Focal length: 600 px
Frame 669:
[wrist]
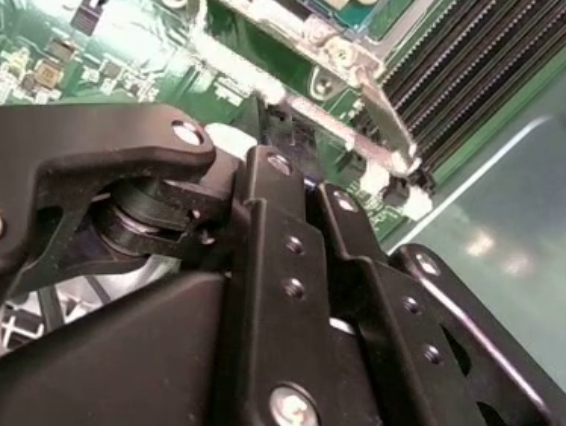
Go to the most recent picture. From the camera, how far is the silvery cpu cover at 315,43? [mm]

186 mm

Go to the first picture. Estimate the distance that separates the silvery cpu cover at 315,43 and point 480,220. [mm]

82 mm

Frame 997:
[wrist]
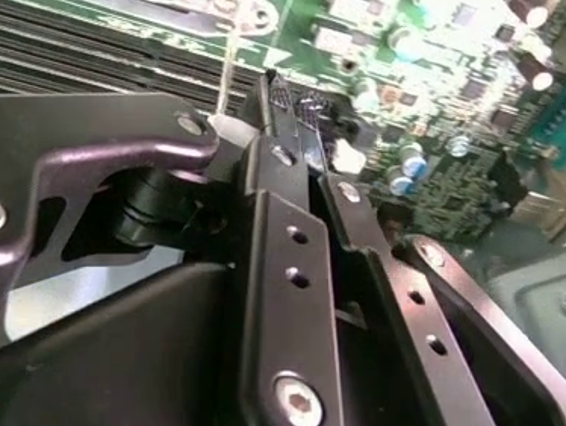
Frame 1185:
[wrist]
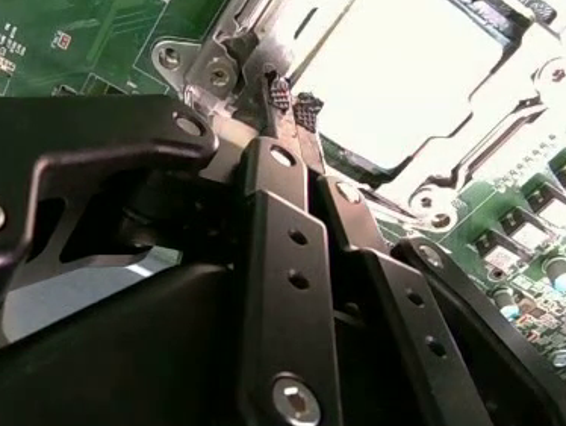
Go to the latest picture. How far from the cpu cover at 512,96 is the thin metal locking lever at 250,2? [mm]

70 mm

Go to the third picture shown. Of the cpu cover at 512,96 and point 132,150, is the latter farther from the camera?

no

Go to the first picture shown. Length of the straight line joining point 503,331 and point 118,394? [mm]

83 mm

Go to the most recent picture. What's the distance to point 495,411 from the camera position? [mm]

109 mm

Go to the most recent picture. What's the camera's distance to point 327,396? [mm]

73 mm

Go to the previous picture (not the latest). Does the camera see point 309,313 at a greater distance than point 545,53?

no

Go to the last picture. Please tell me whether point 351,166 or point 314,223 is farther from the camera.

point 351,166

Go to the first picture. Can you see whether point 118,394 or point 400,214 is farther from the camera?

point 400,214

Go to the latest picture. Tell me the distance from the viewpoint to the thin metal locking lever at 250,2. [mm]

142 mm

